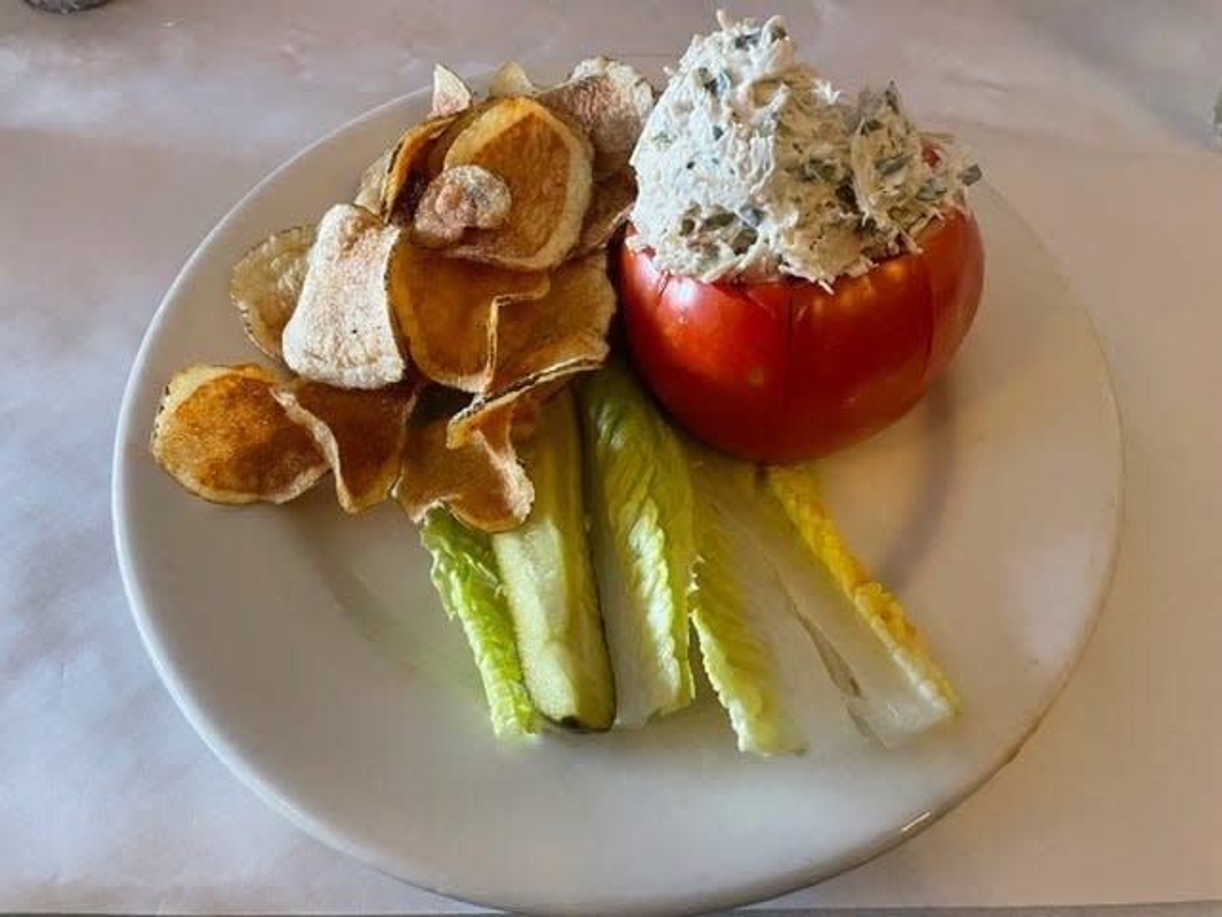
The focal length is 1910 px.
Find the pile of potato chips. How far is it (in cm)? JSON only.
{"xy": [426, 310], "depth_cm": 48.7}
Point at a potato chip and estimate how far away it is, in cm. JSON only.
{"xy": [547, 341], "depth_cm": 48.7}
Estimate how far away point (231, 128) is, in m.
0.627
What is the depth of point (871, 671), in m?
0.451
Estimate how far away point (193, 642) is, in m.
0.454
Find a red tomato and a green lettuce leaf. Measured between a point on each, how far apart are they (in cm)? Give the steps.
Red tomato: pixel (802, 346), depth ≈ 46.1 cm
Green lettuce leaf: pixel (638, 541), depth ≈ 46.8 cm
Difference in the image plane ≈ 6.2 cm
Depth difference = 46.8 - 46.1 = 0.7 cm
Distance = √(difference in the image plane² + depth difference²) = √(6.2² + 0.7²) = 6.2 cm
